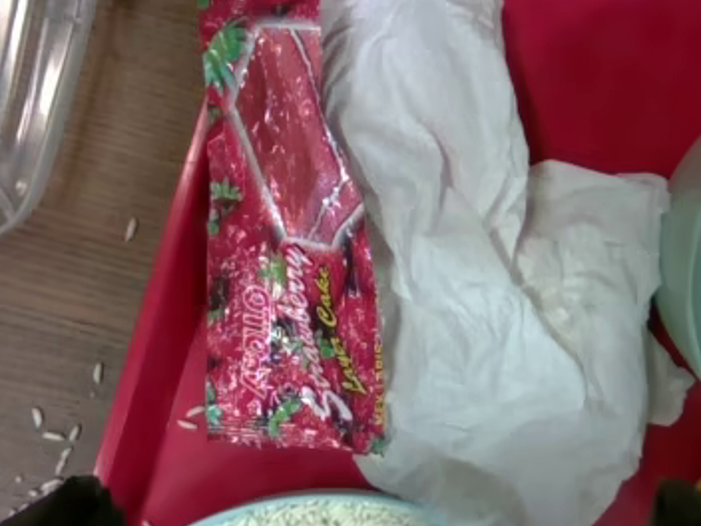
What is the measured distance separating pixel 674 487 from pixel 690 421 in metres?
0.146

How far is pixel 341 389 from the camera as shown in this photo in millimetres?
189

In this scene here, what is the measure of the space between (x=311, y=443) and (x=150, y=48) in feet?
0.419

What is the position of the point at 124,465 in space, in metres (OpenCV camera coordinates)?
(-0.069, 0.062, 0.200)

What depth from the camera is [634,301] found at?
0.178 meters

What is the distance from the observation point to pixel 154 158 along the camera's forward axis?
0.200m

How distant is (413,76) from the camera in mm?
170

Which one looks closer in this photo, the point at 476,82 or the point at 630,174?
the point at 476,82

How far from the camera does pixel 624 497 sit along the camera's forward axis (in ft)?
0.705

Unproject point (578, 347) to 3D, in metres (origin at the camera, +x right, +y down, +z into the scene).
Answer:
(0.065, 0.024, 0.179)

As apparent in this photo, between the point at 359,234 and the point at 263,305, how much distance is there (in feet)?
0.121

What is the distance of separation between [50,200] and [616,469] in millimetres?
187

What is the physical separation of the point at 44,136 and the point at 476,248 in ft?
0.428

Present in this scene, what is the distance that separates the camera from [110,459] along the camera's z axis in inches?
7.66

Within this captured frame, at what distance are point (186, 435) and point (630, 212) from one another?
153mm

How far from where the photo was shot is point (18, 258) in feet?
0.673

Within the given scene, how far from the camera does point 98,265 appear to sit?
0.205m

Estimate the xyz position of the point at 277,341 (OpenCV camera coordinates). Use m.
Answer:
(-0.021, 0.023, 0.191)

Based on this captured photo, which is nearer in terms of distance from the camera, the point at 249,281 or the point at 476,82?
the point at 476,82

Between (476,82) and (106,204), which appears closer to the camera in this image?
(476,82)

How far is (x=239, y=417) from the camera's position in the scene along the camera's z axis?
7.88 inches
